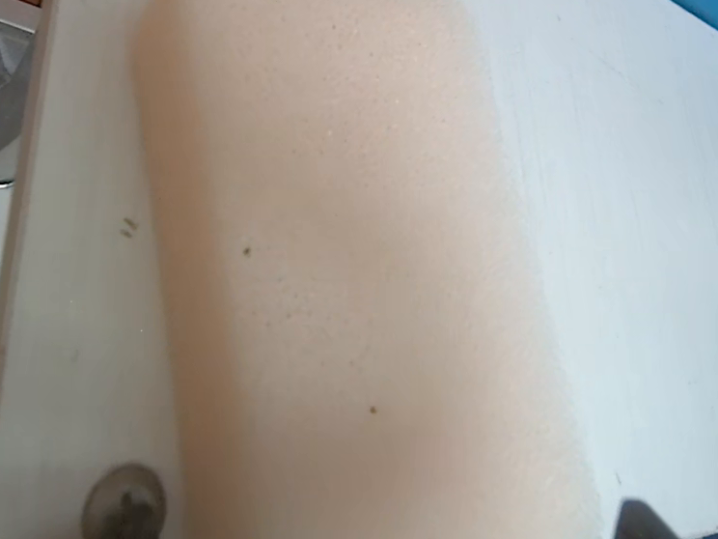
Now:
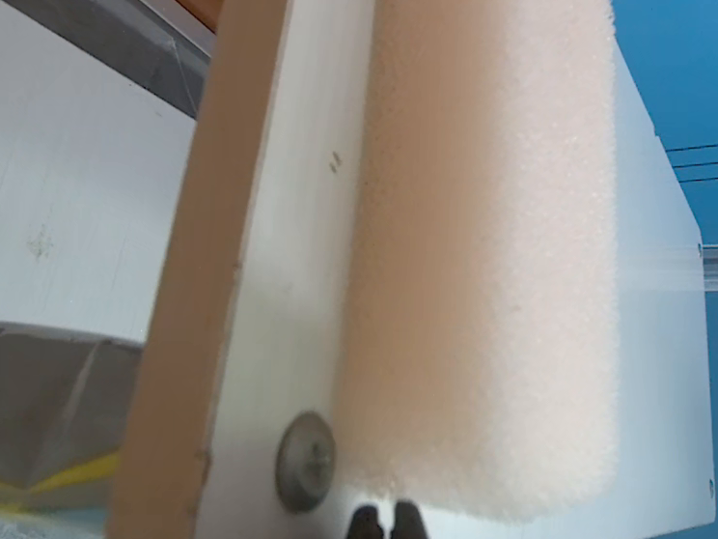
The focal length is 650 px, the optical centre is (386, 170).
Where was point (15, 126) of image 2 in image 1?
hidden
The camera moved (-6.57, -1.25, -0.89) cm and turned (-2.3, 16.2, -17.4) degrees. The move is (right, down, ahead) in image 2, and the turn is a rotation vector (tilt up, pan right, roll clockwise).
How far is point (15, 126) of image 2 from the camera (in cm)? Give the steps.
In image 1: hidden, so can't triangulate
Estimated depth ≈ 34.6 cm
